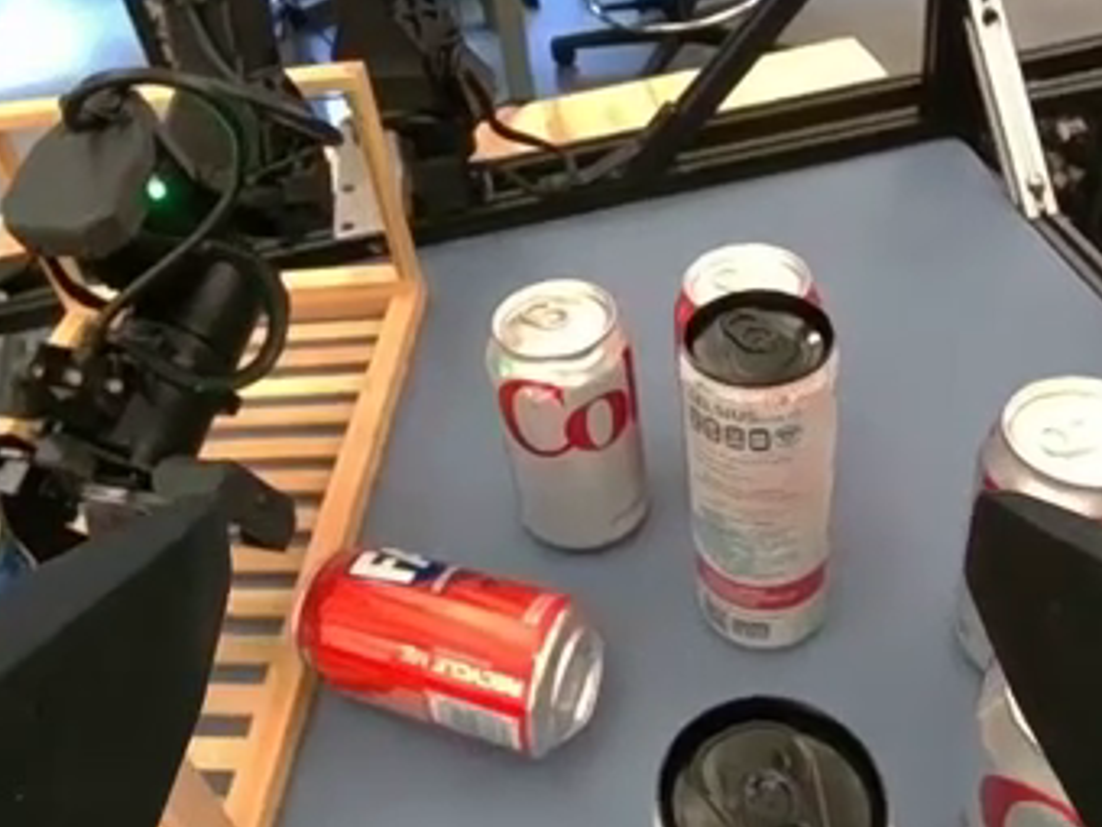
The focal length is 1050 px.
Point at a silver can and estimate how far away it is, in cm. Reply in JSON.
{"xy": [562, 364], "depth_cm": 43.8}
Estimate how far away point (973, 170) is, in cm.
71.0
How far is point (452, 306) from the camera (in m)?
0.677
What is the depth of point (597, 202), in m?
0.744
